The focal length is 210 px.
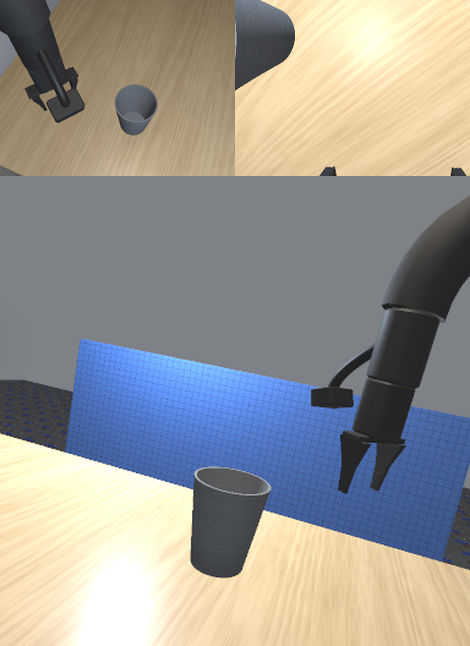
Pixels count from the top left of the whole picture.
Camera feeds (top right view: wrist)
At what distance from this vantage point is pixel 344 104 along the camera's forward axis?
0.212m

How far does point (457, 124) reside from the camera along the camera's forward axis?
0.192 meters

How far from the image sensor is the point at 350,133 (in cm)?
21.9

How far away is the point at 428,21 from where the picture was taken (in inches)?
6.93

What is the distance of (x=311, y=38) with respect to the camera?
0.667ft

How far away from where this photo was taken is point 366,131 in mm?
214

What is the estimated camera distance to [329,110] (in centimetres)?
21.7

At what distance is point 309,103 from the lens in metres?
0.220

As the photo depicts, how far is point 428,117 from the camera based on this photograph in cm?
19.7
